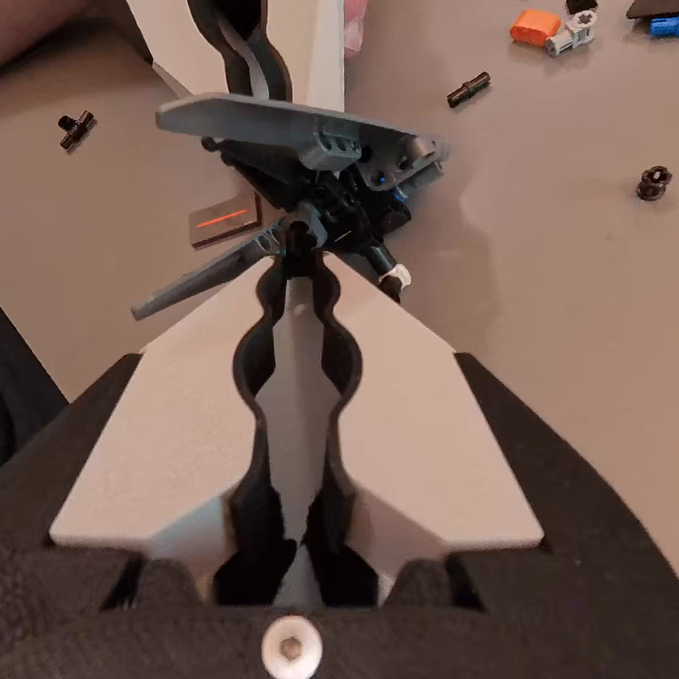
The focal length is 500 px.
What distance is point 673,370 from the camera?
0.473ft

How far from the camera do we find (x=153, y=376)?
0.087 metres

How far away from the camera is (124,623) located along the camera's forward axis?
0.169ft

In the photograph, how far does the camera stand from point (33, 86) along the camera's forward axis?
0.284 metres

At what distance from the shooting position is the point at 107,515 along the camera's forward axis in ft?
0.213

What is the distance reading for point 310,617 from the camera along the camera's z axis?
0.179 feet

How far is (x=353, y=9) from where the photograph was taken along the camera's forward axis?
17.3 cm

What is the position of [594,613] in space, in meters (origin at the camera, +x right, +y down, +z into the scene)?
(0.028, 0.030, 0.062)

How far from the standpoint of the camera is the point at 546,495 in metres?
0.074

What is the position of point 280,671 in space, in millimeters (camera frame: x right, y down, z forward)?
(-6, 32, 51)

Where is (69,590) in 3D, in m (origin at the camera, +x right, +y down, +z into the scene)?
(-0.032, 0.029, 0.057)

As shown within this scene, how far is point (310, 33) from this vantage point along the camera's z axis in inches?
5.42
